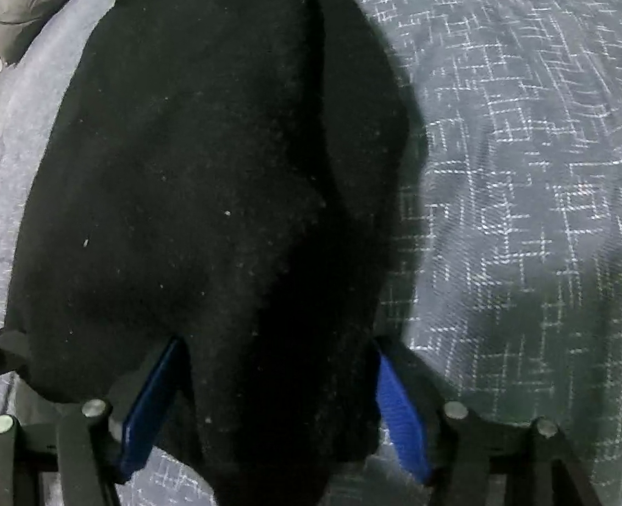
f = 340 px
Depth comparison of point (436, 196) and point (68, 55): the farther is point (68, 55).
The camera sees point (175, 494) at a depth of 12 centimetres.
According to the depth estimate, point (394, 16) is 14 centimetres from the camera.
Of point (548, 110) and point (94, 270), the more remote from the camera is point (94, 270).
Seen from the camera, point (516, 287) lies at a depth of 10 centimetres.
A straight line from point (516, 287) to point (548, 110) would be 7 centimetres long.
